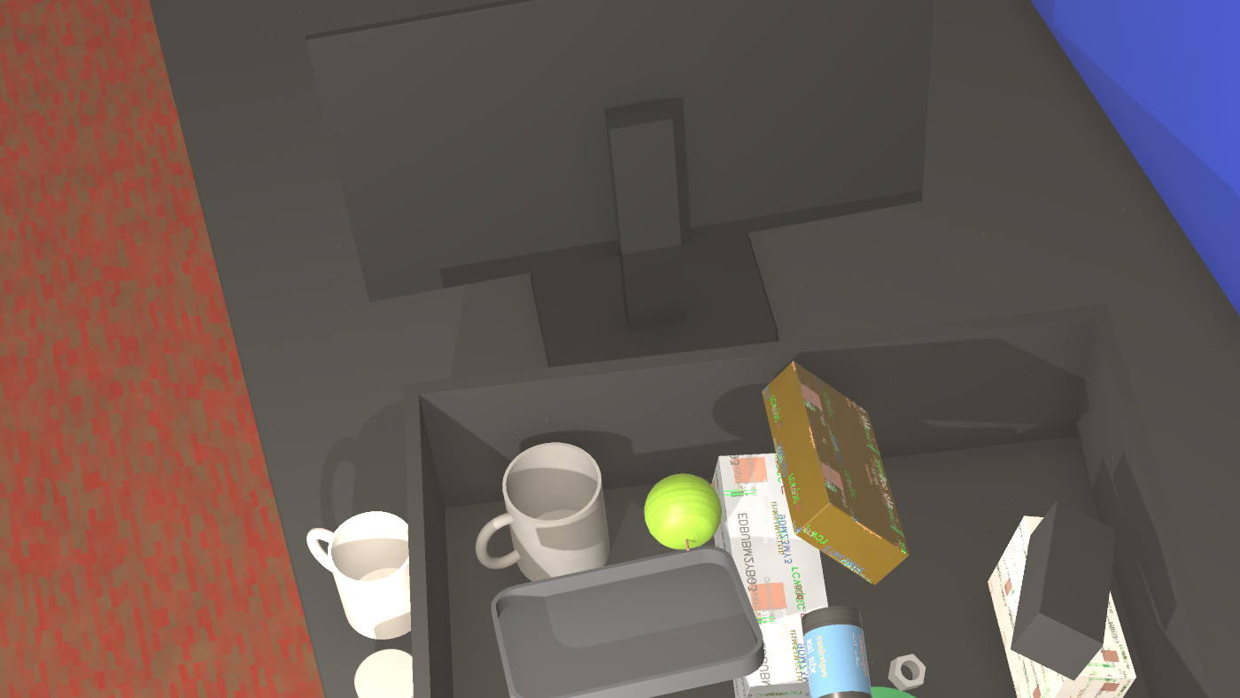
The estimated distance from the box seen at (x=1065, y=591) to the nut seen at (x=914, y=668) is 0.2 metres.
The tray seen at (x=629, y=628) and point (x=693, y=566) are 0.1 metres apart.
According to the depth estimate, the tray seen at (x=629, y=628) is 1.7 metres from the camera.
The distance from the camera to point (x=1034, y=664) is 1.7 metres.
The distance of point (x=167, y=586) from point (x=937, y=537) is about 1.3 metres.
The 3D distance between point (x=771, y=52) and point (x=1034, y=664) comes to 0.6 metres.
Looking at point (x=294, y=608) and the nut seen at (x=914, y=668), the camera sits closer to the nut seen at (x=914, y=668).
